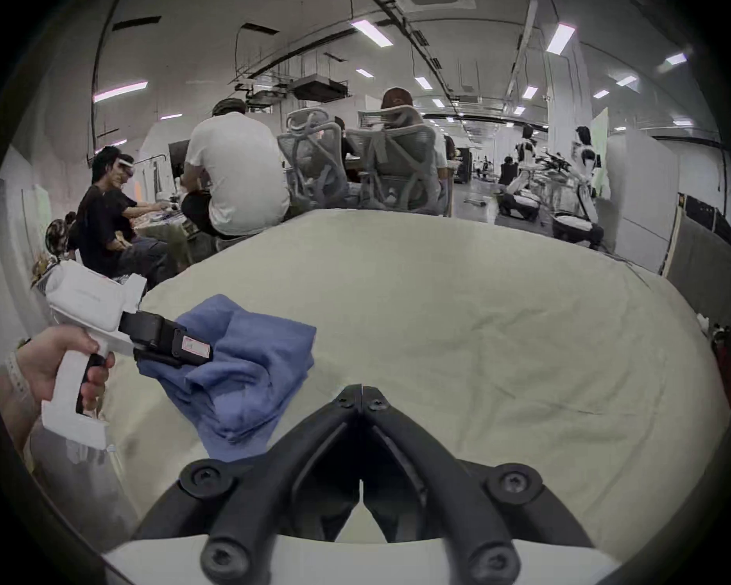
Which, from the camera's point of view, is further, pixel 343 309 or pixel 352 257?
pixel 352 257

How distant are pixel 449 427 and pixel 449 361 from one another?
94 mm

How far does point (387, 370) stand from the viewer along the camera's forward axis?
265mm

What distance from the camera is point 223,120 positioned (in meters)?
0.712

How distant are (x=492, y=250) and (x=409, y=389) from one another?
0.522 meters

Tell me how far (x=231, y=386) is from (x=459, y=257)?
1.817 feet

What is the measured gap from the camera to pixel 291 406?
0.221 m

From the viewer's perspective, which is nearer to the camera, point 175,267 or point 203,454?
point 203,454

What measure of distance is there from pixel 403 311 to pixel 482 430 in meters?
0.225

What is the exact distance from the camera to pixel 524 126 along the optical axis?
218.5 cm

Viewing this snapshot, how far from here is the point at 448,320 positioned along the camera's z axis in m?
0.339

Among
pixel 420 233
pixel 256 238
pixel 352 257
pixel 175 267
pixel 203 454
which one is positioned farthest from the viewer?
pixel 175 267

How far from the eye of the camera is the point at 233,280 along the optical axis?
50.8 centimetres

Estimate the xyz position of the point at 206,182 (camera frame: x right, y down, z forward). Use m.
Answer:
(-0.779, -0.533, 0.818)

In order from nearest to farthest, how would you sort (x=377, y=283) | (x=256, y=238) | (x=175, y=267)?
(x=377, y=283) → (x=256, y=238) → (x=175, y=267)

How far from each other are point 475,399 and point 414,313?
0.173 meters

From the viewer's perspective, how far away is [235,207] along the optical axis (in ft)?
2.767

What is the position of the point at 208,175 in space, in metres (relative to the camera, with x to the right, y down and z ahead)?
(-0.744, -0.553, 0.789)

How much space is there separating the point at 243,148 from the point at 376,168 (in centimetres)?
75.5

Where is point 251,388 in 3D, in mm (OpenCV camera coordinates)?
(-124, 106, 209)

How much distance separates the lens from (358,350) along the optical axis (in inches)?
11.60

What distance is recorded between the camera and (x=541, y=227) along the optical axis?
8.309ft

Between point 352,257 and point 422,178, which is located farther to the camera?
point 422,178
